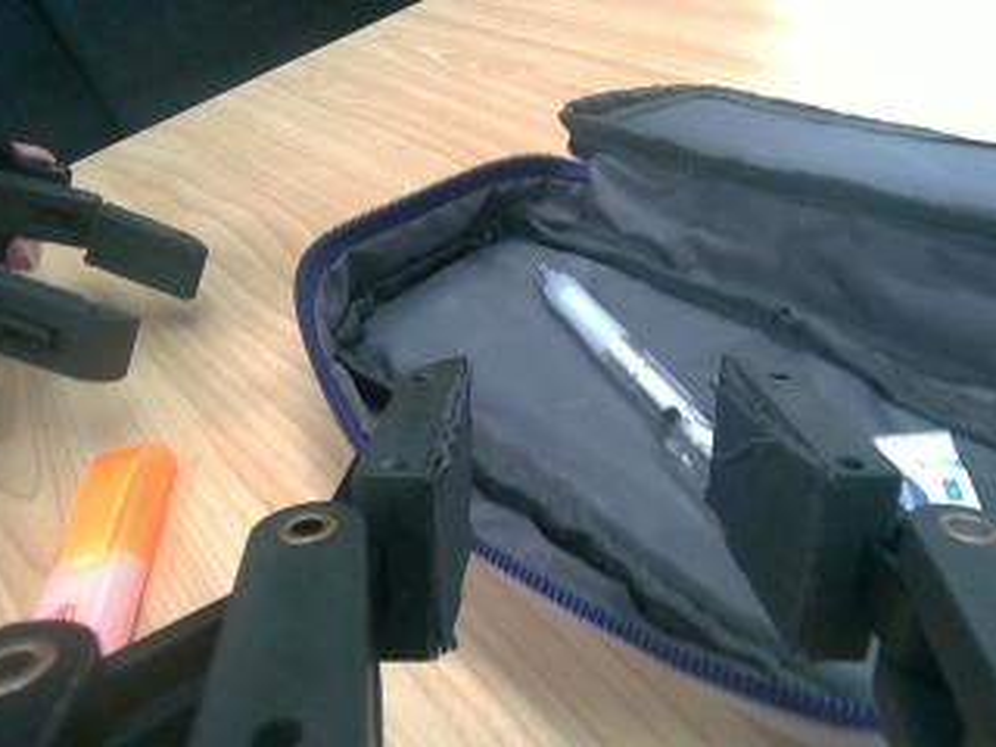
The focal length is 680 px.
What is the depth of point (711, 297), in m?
0.217
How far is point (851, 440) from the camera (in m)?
0.078
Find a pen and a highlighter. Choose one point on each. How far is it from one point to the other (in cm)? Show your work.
Pen: at (627, 359), depth: about 19.9 cm
Highlighter: at (113, 521), depth: about 18.8 cm
Difference across the image: about 15.2 cm
Depth difference = 19.9 - 18.8 = 1.1 cm
Distance = sqrt(difference across the image^2 + depth difference^2) = sqrt(15.2^2 + 1.1^2) = 15.2 cm
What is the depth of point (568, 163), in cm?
25.4
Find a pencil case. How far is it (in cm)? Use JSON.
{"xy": [925, 266], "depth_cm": 18.1}
